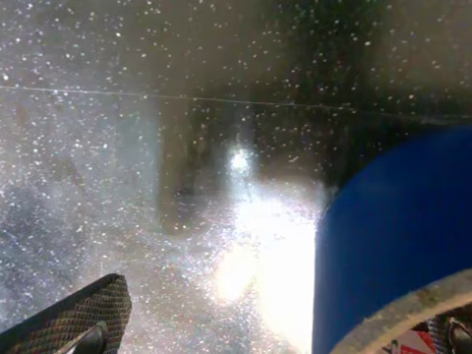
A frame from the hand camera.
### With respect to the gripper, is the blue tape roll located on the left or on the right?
right

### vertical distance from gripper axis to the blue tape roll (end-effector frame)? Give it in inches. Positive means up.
1.4

